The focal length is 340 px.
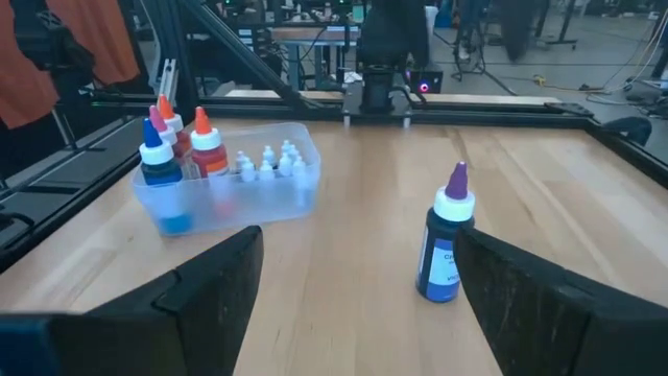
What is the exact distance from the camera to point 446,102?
656mm

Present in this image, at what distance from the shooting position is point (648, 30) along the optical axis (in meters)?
3.829

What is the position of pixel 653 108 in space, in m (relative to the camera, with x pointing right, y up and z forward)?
(2.971, 0.736, 3.092)

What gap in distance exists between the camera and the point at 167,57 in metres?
0.595

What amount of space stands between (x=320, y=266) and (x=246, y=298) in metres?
0.229

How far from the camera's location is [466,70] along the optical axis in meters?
3.876

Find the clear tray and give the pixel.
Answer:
(224, 178)

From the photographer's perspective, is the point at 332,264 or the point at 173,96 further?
the point at 173,96

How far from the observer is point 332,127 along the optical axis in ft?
1.973

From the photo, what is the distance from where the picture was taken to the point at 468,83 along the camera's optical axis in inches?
139.77

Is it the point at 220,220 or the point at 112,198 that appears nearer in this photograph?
the point at 220,220

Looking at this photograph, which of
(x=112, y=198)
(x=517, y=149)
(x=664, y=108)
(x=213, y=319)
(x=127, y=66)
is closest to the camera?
(x=213, y=319)

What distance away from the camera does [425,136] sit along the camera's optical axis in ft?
1.854

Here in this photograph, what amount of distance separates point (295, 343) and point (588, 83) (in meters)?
4.457

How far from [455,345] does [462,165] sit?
5.15 inches

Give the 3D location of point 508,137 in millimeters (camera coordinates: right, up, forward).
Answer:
(294, 84, 562)

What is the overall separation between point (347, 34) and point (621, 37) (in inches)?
162.13

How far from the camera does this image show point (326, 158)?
0.502m

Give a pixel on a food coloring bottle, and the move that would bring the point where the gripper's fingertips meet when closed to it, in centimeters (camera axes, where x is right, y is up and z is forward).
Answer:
(444, 245), offset (7.1, -2.4, 13.9)
